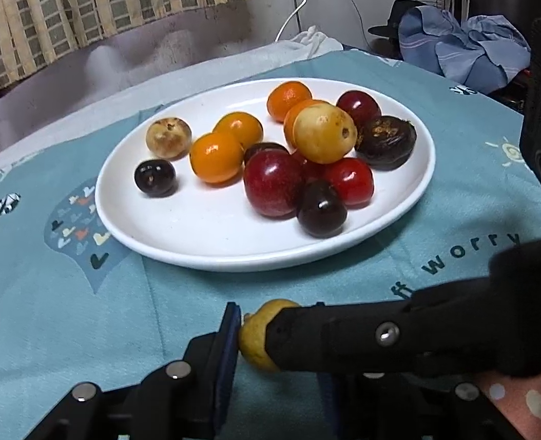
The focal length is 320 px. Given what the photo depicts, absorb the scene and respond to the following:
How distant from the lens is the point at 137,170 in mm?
218

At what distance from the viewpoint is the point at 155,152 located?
26.3 centimetres

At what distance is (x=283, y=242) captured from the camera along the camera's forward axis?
0.183 metres

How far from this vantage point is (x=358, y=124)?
23.9 centimetres

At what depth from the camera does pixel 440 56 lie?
0.768 m

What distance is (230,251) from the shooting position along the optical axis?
183 mm

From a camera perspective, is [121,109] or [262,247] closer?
[262,247]

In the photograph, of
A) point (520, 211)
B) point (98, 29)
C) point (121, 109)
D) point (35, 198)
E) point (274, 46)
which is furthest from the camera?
point (98, 29)

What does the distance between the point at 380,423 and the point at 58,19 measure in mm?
968

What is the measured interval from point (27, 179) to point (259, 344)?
37.8 centimetres

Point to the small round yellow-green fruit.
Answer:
(256, 333)

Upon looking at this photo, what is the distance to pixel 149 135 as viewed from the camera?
0.257m

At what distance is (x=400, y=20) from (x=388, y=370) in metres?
1.175

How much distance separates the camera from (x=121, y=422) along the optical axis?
62 mm

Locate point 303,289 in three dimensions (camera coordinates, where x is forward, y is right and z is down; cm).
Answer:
(16.0, 1.7, 3.6)

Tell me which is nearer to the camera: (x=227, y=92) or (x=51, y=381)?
(x=51, y=381)

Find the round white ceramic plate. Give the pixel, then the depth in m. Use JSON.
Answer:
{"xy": [192, 233], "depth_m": 0.198}

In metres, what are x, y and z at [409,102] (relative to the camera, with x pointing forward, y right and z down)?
(0.281, 0.140, -0.120)
